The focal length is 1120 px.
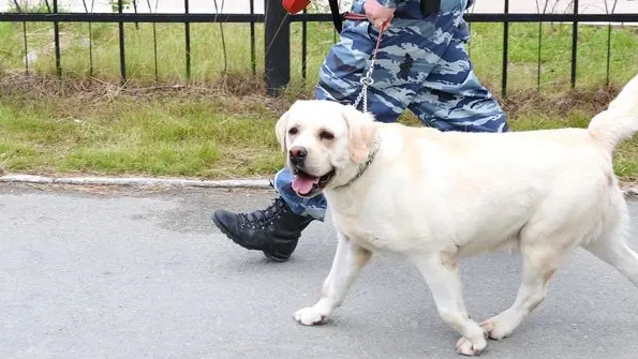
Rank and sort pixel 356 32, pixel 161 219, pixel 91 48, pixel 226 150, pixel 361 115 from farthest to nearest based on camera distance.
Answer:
1. pixel 91 48
2. pixel 226 150
3. pixel 161 219
4. pixel 356 32
5. pixel 361 115

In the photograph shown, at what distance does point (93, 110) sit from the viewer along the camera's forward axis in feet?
23.3

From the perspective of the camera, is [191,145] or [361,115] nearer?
[361,115]

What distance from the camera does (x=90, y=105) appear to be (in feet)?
23.6

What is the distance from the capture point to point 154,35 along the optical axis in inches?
290

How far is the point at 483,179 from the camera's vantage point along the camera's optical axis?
3799 millimetres

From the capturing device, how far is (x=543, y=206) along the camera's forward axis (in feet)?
12.5

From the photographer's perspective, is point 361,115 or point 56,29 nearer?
point 361,115

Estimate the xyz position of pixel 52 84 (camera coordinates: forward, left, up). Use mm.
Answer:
(7365, 1740, 622)

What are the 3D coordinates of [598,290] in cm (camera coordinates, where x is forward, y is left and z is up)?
(446, -112, -45)

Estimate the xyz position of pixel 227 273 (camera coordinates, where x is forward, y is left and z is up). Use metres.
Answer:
(4.66, 0.38, -0.39)

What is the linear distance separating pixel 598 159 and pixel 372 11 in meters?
1.04

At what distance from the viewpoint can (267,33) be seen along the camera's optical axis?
7095 mm

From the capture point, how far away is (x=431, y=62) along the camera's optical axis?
15.2ft

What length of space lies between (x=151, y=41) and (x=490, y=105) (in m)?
3.58

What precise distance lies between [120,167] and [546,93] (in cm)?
282

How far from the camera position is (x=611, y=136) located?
3.92m

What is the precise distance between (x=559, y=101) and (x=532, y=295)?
11.3ft

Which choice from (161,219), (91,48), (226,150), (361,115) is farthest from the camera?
(91,48)

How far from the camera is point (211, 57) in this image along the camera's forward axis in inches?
296

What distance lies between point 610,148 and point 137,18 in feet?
13.1

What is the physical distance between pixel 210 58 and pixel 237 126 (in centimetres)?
95

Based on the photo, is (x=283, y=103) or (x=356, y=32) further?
(x=283, y=103)
